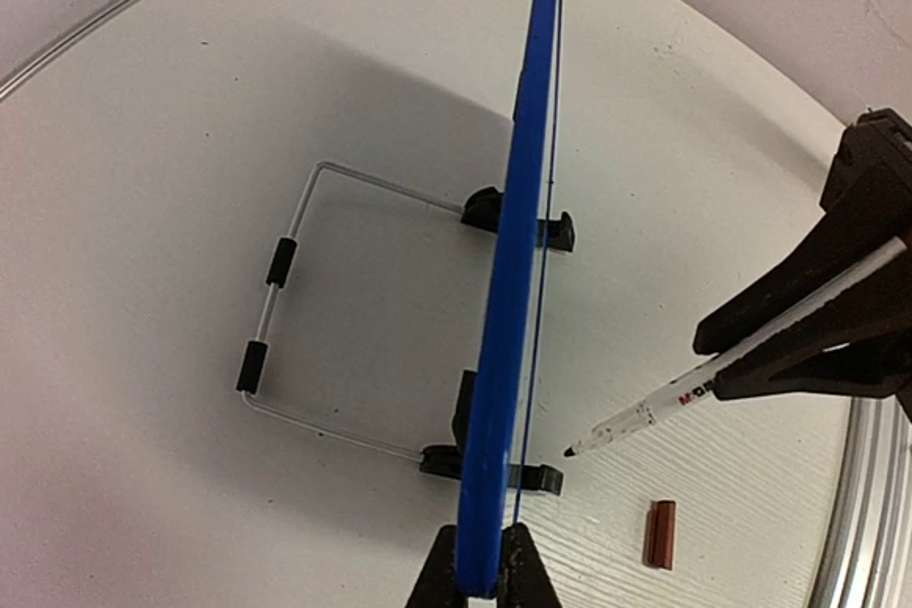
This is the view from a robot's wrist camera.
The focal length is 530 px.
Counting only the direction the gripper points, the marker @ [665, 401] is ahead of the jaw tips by 5.4 cm.
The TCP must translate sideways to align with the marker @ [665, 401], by 5.1 cm right.
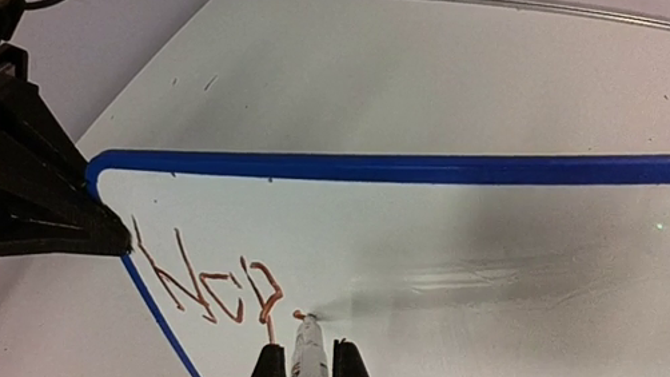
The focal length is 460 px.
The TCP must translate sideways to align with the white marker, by 0.4 cm left.
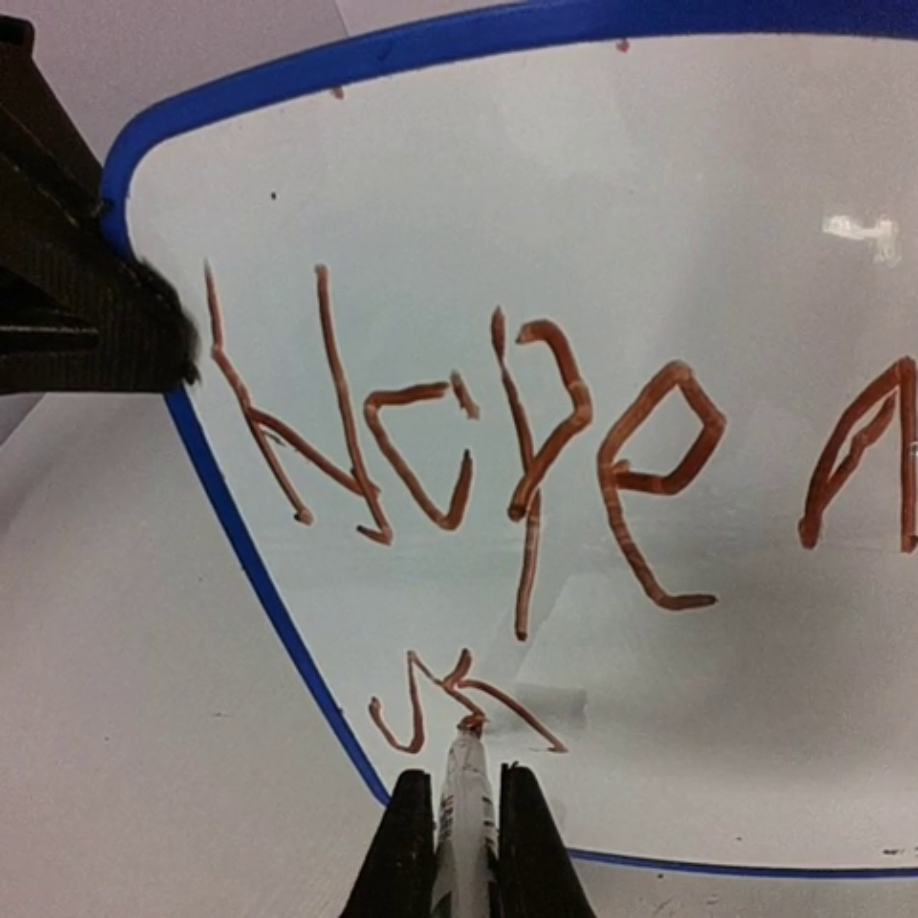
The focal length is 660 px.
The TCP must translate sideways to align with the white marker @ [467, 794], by 0.3 cm left.
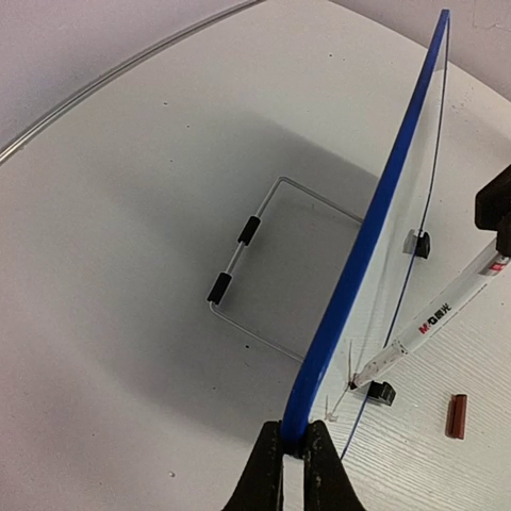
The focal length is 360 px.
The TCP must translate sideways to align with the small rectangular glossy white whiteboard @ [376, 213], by 2.4 cm right.
